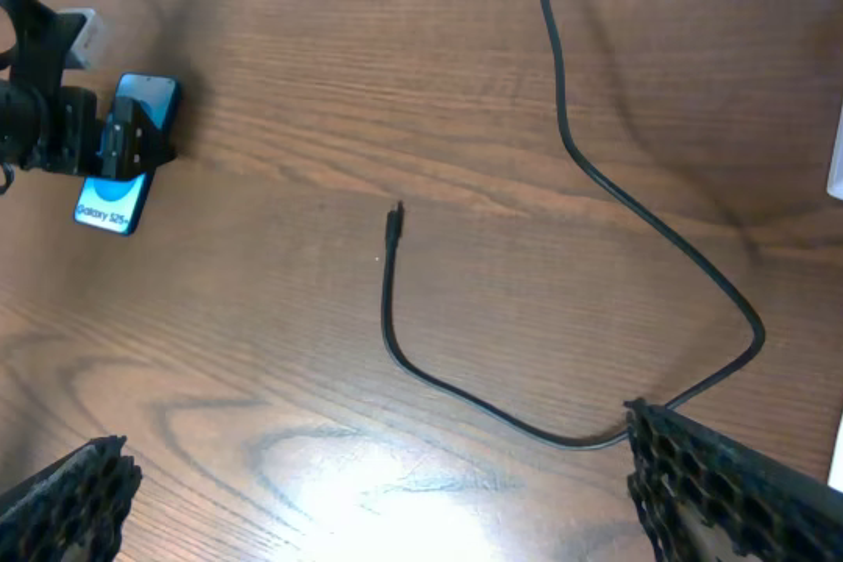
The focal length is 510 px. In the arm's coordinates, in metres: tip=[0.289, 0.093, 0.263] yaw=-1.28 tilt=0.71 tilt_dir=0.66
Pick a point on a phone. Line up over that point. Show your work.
Phone: pixel (110, 203)
Where the gripper would land: (480, 415)
Gap right in the image ≈ -0.323 m
Gap up in the image ≈ 0.186 m
Image right, in the arm's axes = (cos(yaw), sin(yaw)) = (cos(-1.28), sin(-1.28)) = (0.287, -0.958)
Image up, in the arm's axes = (-sin(yaw), cos(yaw)) = (0.958, 0.287)
Move = gap right × image right + gap up × image up = -0.323 × (0.287, -0.958) + 0.186 × (0.958, 0.287) = (0.085, 0.363) m
Goal = tip + move = (0.289, 0.093) + (0.085, 0.363) = (0.374, 0.456) m
Distance to move = √(0.085² + 0.363²) = 0.373 m
Lined up already (within 0.02 m)? 0.373 ≥ 0.02, so no
